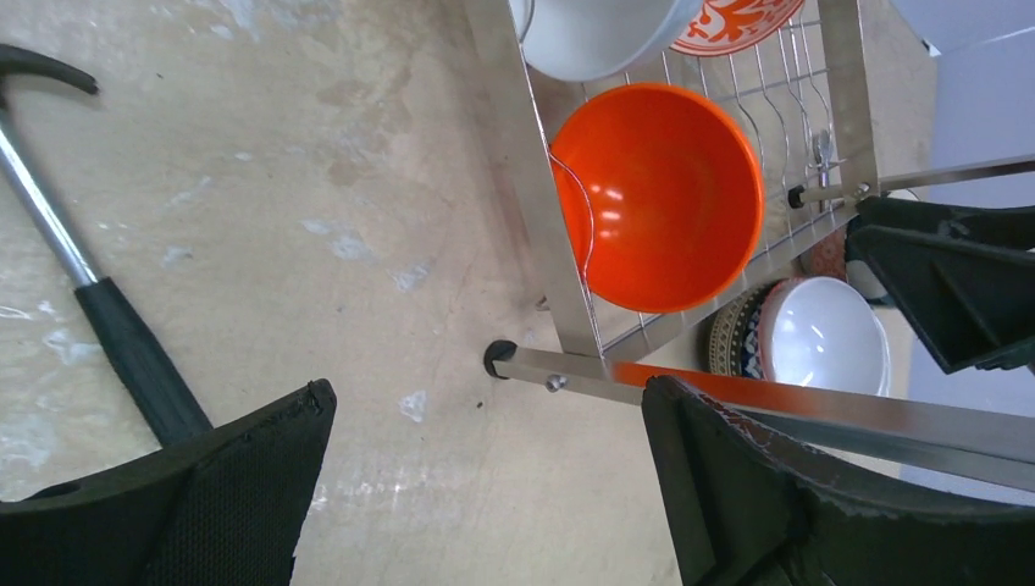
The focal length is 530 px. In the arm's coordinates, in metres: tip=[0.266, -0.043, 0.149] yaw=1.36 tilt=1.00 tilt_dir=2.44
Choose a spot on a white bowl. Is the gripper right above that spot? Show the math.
White bowl: at (595, 37)
Going straight down, the gripper lands at: (339, 349)
Offset right in the image ≈ 0.086 m
Offset up in the image ≈ 0.146 m
Image right, in the arm's axes = (cos(yaw), sin(yaw)) = (cos(1.36), sin(1.36)) = (0.209, 0.978)
Image up, in the arm's axes = (-sin(yaw), cos(yaw)) = (-0.978, 0.209)
Move = offset right × image right + offset up × image up = 0.086 × (0.209, 0.978) + 0.146 × (-0.978, 0.209) = (-0.125, 0.115) m
New position = tip + move = (0.266, -0.043) + (-0.125, 0.115) = (0.141, 0.072) m
Distance to move = √((-0.125)² + 0.115²) = 0.170 m
Lined up (within 0.02 m)? 0.170 ≥ 0.02, so no
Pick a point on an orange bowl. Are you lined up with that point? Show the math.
Orange bowl: at (656, 151)
Going straight down, the gripper lands at: (339, 349)
Offset right in the image ≈ 0.128 m
Offset up in the image ≈ 0.100 m
Image right, in the arm's axes = (cos(yaw), sin(yaw)) = (cos(1.36), sin(1.36)) = (0.209, 0.978)
Image up, in the arm's axes = (-sin(yaw), cos(yaw)) = (-0.978, 0.209)
Move = offset right × image right + offset up × image up = 0.128 × (0.209, 0.978) + 0.100 × (-0.978, 0.209) = (-0.071, 0.146) m
New position = tip + move = (0.266, -0.043) + (-0.071, 0.146) = (0.195, 0.103) m
Distance to move = √((-0.071)² + 0.146²) = 0.162 m
Lined up (within 0.02 m)? 0.162 ≥ 0.02, so no
